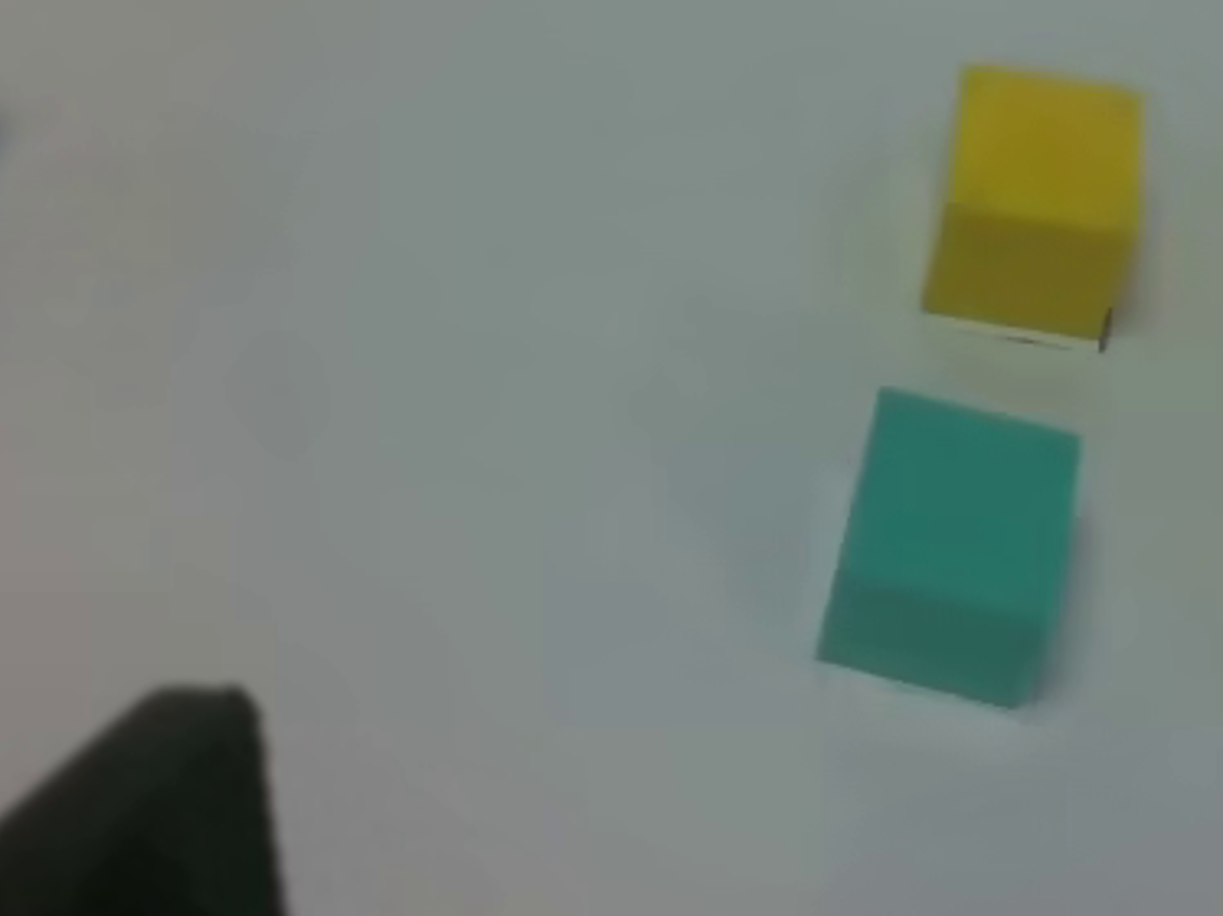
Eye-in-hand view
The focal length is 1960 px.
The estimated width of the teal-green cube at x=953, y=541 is 4.1 centimeters.
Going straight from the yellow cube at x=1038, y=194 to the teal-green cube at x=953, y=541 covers 8.5 centimeters.
